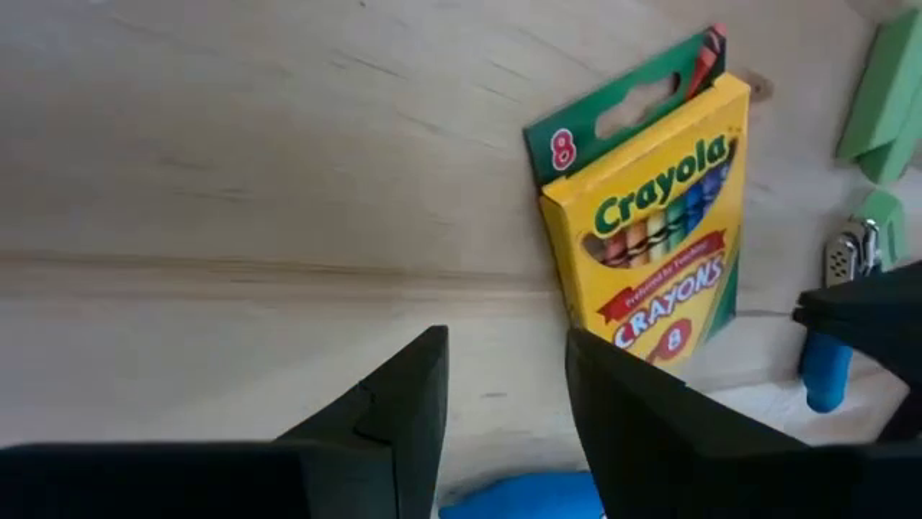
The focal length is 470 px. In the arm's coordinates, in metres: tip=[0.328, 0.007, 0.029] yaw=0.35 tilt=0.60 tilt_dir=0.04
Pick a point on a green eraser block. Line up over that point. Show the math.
Green eraser block: at (891, 78)
Spot straight below the gripper: (464, 306)
Gap right in the picture ≈ 0.174 m
Gap up in the picture ≈ 0.045 m
Picture right, in the arm's axes = (cos(yaw), sin(yaw)) = (cos(0.35), sin(0.35)) = (0.939, 0.343)
Picture up, in the arm's axes = (-sin(yaw), cos(yaw)) = (-0.343, 0.939)
Move = gap right × picture right + gap up × picture up = 0.174 × (0.939, 0.343) + 0.045 × (-0.343, 0.939) = (0.148, 0.102) m
Goal = tip + move = (0.328, 0.007) + (0.148, 0.102) = (0.476, 0.109) m
Length of the move = √(0.148² + 0.102²) = 0.180 m
Lined up before the move (within 0.02 m)? 0.180 ≥ 0.02, so no
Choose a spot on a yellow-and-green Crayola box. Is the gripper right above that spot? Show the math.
Yellow-and-green Crayola box: at (641, 211)
Spot straight below the gripper: (464, 306)
Gap right in the picture ≈ 0.051 m
Gap up in the picture ≈ 0.019 m
Picture right, in the arm's axes = (cos(yaw), sin(yaw)) = (cos(0.35), sin(0.35)) = (0.939, 0.343)
Picture up, in the arm's axes = (-sin(yaw), cos(yaw)) = (-0.343, 0.939)
Move = gap right × picture right + gap up × picture up = 0.051 × (0.939, 0.343) + 0.019 × (-0.343, 0.939) = (0.041, 0.035) m
Goal = tip + move = (0.328, 0.007) + (0.041, 0.035) = (0.369, 0.042) m
Length of the move = √(0.041² + 0.035²) = 0.054 m
Lined up (within 0.02 m)? 0.054 ≥ 0.02, so no
